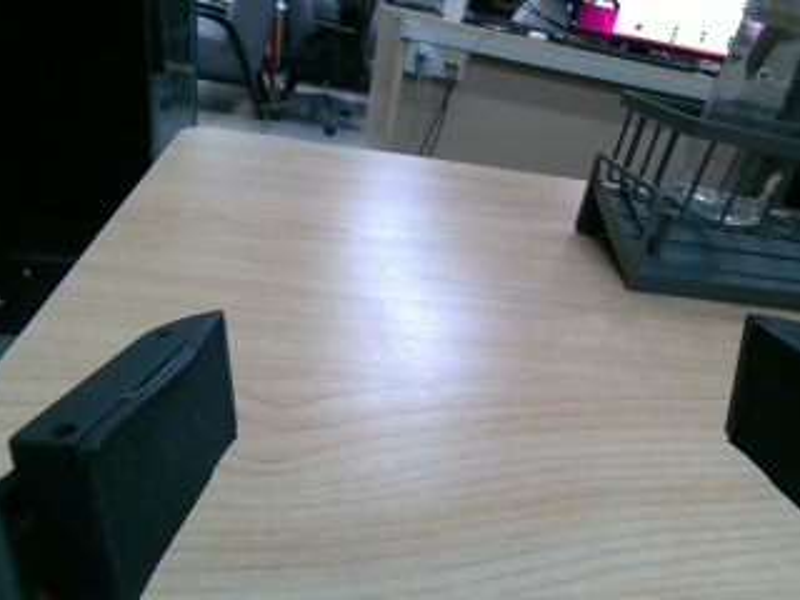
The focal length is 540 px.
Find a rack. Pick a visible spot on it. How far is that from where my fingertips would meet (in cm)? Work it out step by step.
Where the fingertips would meet: pixel (476, 336), depth: about 11.4 cm
Rack: pixel (763, 256), depth: about 36.6 cm
Forward = object depth - fingertip depth = 36.6 - 11.4 = 25.2 cm
Right of the fingertips: about 21.7 cm
Down from the fingertips: about -3.7 cm
Total distance = sqrt(forward^2 + right^2 + down^2) = sqrt(25.2^2 + 21.7^2 + (-3.7)^2) = 33.5 cm
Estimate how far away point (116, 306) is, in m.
0.220
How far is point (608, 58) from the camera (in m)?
1.568
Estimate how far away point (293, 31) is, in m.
3.305
